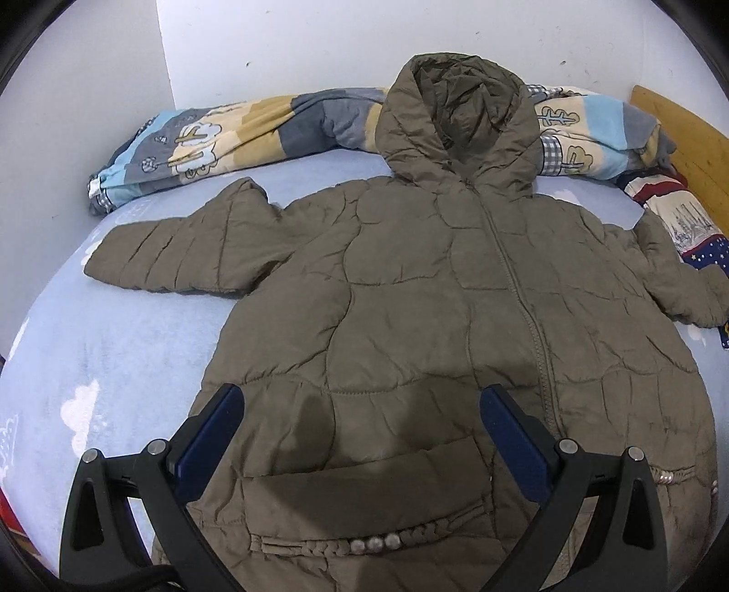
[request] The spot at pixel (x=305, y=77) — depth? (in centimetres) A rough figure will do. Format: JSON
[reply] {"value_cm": 72}
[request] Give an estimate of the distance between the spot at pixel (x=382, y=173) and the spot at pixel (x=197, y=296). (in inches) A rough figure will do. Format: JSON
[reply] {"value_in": 14}
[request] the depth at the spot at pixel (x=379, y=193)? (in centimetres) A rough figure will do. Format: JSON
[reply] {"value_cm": 34}
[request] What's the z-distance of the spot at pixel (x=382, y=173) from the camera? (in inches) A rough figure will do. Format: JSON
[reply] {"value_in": 18}
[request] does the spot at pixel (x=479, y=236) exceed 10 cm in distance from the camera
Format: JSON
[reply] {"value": true}
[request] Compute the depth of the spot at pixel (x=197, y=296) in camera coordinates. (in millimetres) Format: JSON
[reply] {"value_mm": 268}
